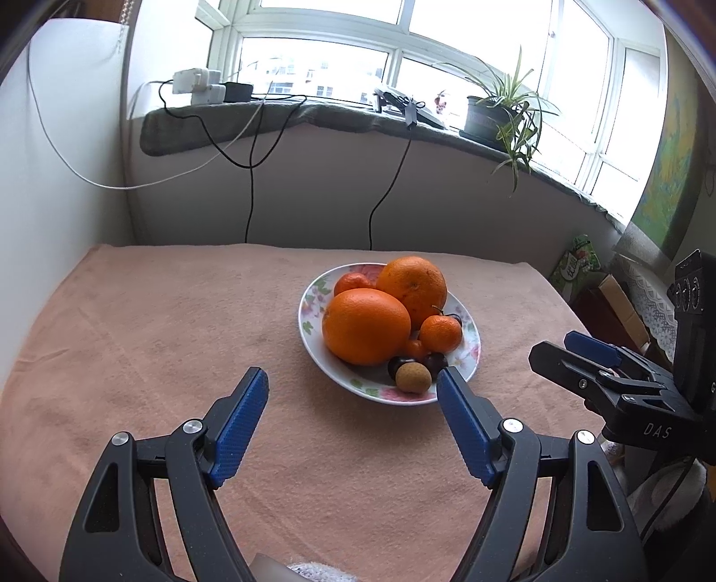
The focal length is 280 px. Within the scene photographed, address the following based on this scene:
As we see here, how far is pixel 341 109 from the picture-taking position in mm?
384

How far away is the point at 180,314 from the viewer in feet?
0.811

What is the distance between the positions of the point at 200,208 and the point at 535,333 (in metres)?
0.588

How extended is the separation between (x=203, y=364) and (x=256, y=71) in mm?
1216

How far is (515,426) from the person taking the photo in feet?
0.226

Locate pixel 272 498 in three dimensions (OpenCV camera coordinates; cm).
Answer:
(-5.3, 13.3, 14.2)

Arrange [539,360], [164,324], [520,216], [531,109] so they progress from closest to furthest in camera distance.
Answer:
[539,360] < [164,324] < [531,109] < [520,216]

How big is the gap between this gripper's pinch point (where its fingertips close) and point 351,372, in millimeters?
90

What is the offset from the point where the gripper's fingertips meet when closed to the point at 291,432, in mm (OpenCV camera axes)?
(-46, 65, 54)

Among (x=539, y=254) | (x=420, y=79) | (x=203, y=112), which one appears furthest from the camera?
(x=420, y=79)

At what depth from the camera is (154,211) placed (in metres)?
0.412

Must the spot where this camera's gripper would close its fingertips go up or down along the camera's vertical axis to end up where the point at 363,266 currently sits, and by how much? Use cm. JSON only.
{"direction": "up", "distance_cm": 7.1}

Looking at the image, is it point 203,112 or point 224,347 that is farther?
point 203,112

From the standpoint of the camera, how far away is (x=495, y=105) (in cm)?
37.7

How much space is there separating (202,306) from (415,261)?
0.736 ft

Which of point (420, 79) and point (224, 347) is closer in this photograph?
point (224, 347)

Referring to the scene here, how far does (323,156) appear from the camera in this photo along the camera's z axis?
42.1cm

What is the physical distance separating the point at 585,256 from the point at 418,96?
0.964 meters

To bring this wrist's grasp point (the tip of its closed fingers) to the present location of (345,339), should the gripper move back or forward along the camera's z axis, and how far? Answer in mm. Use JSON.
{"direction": "forward", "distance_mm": 74}

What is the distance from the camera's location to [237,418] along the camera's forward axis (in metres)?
0.079

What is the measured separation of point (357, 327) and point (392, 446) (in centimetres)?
9.6

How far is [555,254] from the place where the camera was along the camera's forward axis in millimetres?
705

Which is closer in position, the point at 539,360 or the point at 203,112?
the point at 539,360

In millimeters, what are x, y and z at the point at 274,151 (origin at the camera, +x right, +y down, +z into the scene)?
(-130, -242, 398)

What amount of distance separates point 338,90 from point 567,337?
49.01 inches

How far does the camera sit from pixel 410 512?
14.6cm

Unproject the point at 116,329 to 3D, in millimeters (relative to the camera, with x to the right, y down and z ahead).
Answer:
(-248, 33, 209)
